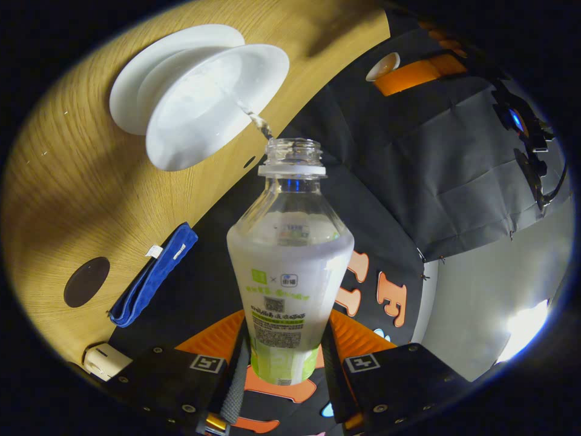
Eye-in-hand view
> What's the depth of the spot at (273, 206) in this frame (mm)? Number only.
79
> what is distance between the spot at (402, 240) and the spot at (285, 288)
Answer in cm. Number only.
131.1
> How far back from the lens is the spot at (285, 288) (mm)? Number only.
70
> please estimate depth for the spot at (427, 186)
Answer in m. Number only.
0.962
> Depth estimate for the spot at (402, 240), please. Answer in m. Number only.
1.135
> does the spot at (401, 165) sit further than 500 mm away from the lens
yep
